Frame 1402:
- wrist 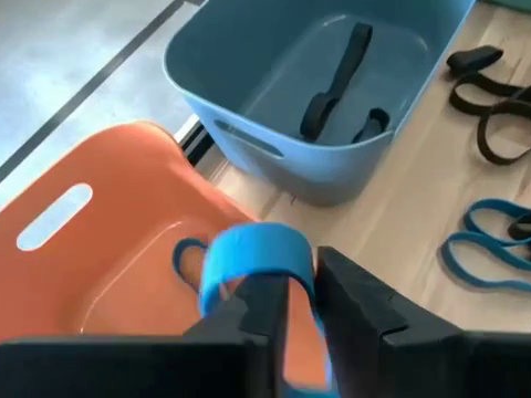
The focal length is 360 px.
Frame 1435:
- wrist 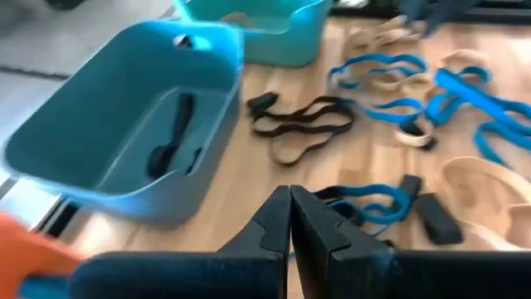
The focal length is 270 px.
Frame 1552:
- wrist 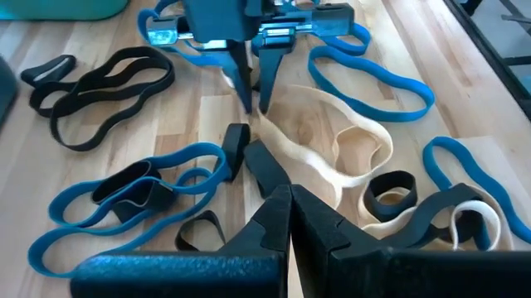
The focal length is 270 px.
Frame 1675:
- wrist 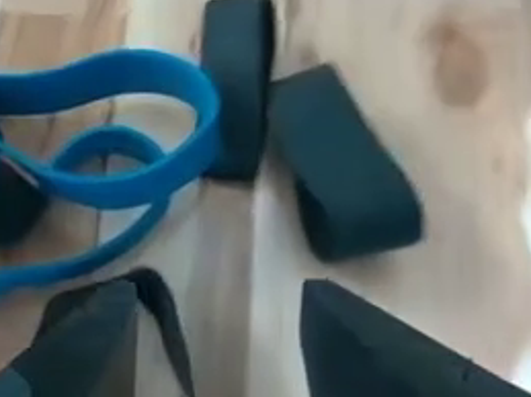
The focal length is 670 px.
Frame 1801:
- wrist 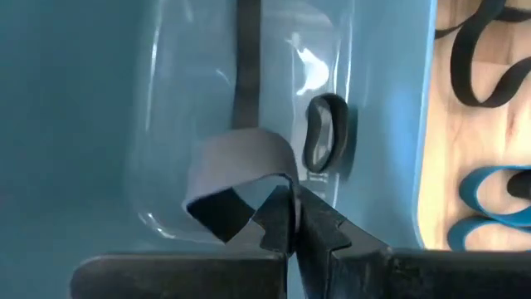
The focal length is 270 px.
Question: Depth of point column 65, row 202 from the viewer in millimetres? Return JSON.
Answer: {"estimate_mm": 133}

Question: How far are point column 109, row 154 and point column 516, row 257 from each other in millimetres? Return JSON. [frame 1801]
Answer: {"estimate_mm": 183}

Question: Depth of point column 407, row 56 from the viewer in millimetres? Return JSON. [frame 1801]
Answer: {"estimate_mm": 136}

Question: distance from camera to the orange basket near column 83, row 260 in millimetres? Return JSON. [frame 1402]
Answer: {"estimate_mm": 291}

